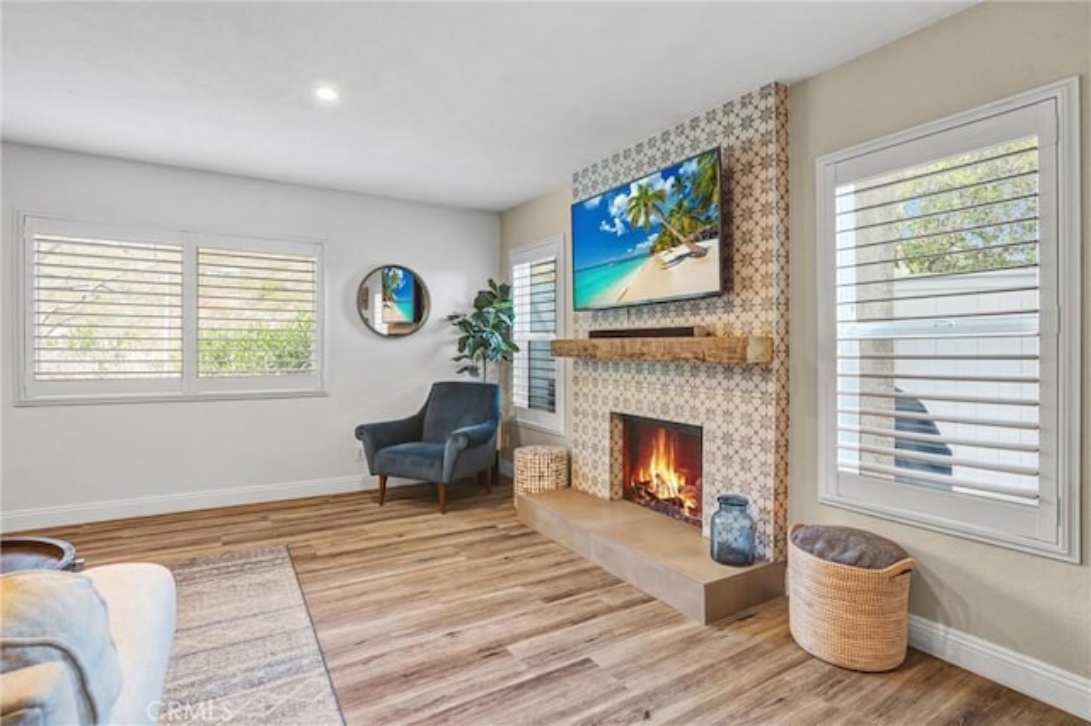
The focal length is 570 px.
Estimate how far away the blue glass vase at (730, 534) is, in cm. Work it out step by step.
Edges: (732, 493), (732, 566)
Physical span ≈ 34.5 cm
Apparent span = 566 − 493 = 73 px
Distance = focal length × physical span / apparent span = 570 × 34.5 / 73 = 269.4 cm
